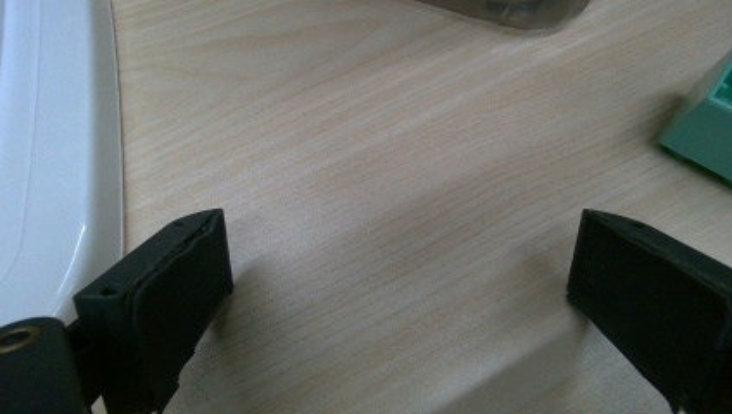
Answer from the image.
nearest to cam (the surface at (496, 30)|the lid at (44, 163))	lid at (44, 163)
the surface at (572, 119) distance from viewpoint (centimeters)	12.5
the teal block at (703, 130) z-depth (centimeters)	10.4
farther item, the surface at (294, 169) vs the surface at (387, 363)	surface at (294, 169)
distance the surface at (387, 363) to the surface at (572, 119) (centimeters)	9.8
